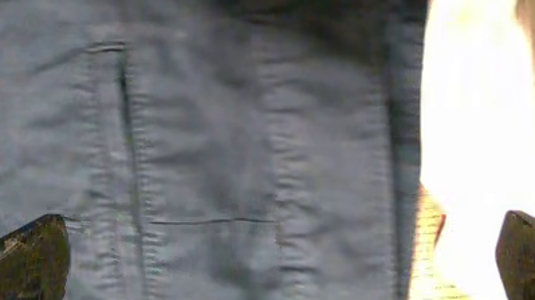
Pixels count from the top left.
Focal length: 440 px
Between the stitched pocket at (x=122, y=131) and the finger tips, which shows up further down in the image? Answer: The finger tips.
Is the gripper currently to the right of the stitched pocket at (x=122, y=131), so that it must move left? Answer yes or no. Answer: Yes.
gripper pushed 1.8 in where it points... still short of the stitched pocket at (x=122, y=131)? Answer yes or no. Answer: Yes.
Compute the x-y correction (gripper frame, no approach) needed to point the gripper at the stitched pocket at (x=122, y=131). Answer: Left: 2.9 in, down: 1.2 in.
